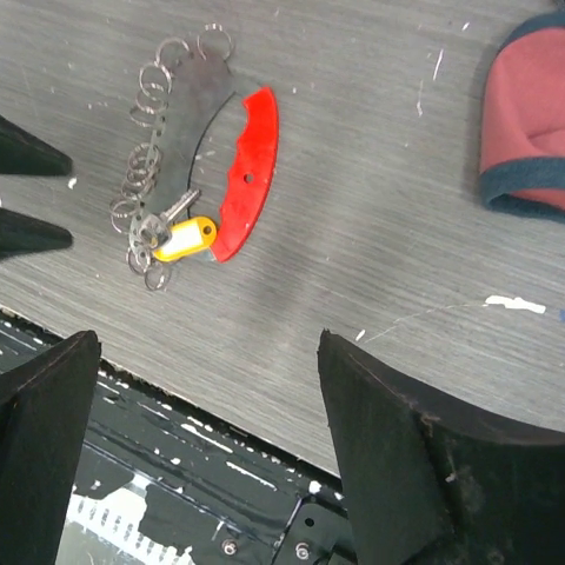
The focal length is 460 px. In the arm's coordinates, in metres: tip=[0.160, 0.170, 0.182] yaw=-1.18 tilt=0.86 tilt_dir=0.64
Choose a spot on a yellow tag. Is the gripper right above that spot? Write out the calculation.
Yellow tag: at (192, 236)
Where the gripper would land: (281, 303)
Offset right in the image ≈ -0.059 m
Offset up in the image ≈ 0.046 m
Image right, in the arm's axes = (cos(yaw), sin(yaw)) = (cos(-1.18), sin(-1.18)) = (0.381, -0.925)
Image up, in the arm's axes = (-sin(yaw), cos(yaw)) = (0.925, 0.381)
Move = offset right × image right + offset up × image up = -0.059 × (0.381, -0.925) + 0.046 × (0.925, 0.381) = (0.020, 0.072) m
Target = tip + move = (0.160, 0.170) + (0.020, 0.072) = (0.180, 0.242) m
Length of the move = √(0.020² + 0.072²) = 0.075 m
Lined up (within 0.02 m)? 0.075 ≥ 0.02, so no
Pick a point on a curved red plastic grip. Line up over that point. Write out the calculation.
Curved red plastic grip: at (250, 175)
Where the gripper would land: (281, 303)
Offset right in the image ≈ -0.020 m
Offset up in the image ≈ 0.085 m
Image right, in the arm's axes = (cos(yaw), sin(yaw)) = (cos(-1.18), sin(-1.18)) = (0.381, -0.925)
Image up, in the arm's axes = (-sin(yaw), cos(yaw)) = (0.925, 0.381)
Move = offset right × image right + offset up × image up = -0.020 × (0.381, -0.925) + 0.085 × (0.925, 0.381) = (0.071, 0.051) m
Target = tip + move = (0.160, 0.170) + (0.071, 0.051) = (0.231, 0.221) m
Length of the move = √(0.071² + 0.051²) = 0.087 m
Lined up before the move (within 0.02 m)? 0.087 ≥ 0.02, so no
